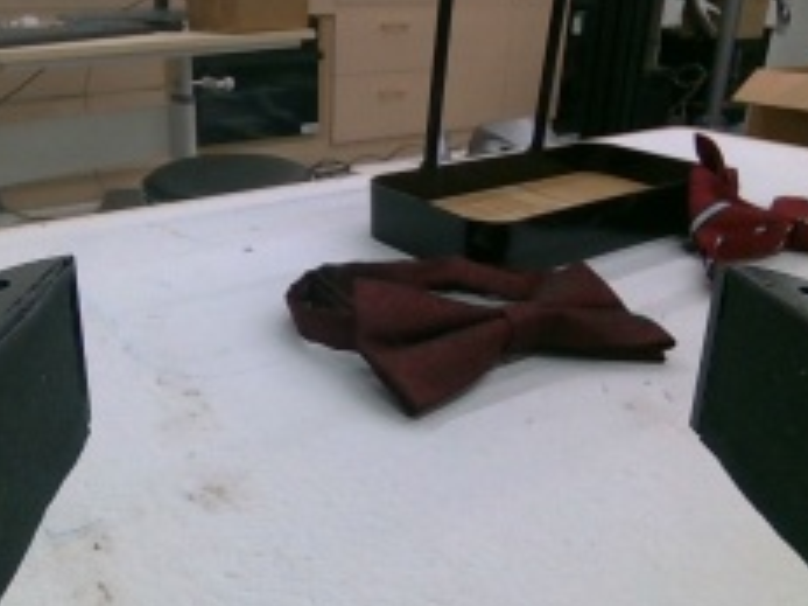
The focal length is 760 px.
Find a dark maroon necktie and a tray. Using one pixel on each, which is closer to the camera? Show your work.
Dark maroon necktie: at (369, 306), depth ~ 27.5 cm
Tray: at (442, 218), depth ~ 36.0 cm
Compare the depths: 27.5 < 36.0
Closer: dark maroon necktie
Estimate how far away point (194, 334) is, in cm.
30.4
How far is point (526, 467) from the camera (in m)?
0.22
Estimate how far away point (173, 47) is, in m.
1.49
